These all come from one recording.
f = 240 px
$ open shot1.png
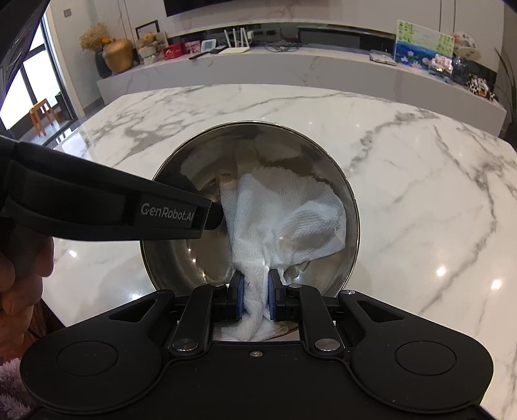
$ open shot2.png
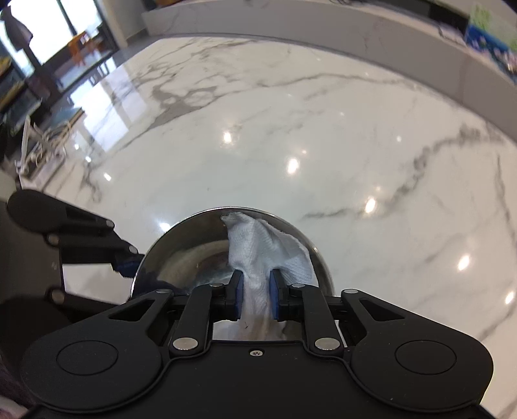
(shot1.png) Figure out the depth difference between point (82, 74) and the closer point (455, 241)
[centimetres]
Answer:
Approx. 154.1 cm.
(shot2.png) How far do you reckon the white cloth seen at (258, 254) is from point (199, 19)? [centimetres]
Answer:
Approx. 202.7 cm.
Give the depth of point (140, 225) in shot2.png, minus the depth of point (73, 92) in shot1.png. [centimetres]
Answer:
-151.9 cm.
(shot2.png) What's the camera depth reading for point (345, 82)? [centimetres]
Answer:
Approx. 32.4 cm.
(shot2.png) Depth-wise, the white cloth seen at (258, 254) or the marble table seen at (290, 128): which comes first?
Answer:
The white cloth.
